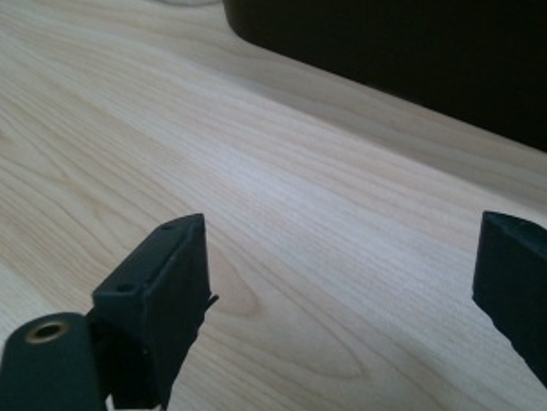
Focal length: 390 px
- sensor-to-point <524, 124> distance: 15.4 cm.
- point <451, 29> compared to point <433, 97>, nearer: Point <451, 29>.
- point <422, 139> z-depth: 16.8 cm.
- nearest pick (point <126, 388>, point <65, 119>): Point <126, 388>.
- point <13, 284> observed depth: 15.0 cm.
